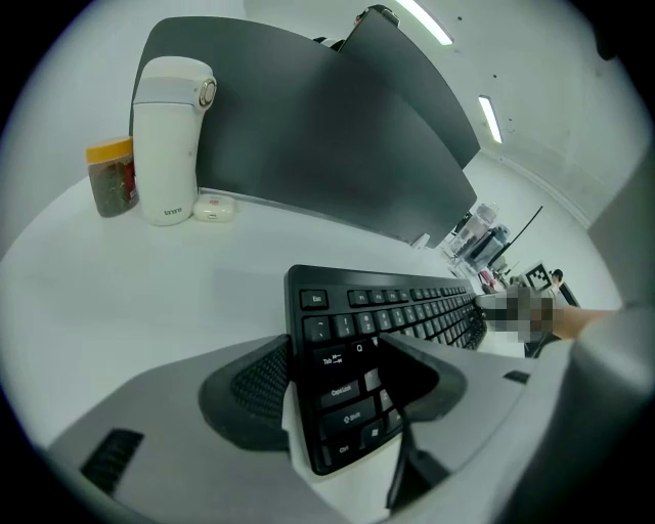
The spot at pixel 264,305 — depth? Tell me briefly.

5.4 inches or so.

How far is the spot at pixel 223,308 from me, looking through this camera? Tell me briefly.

Looks like 4.6 inches.

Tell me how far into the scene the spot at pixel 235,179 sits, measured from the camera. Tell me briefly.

Depth: 7.9 inches.

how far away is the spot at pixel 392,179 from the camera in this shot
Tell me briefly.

The spot at pixel 392,179 sits about 10.8 inches away.

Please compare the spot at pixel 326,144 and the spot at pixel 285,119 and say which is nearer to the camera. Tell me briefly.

The spot at pixel 285,119 is closest.

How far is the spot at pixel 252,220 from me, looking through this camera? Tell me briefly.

Roughly 8.2 inches from the viewpoint.

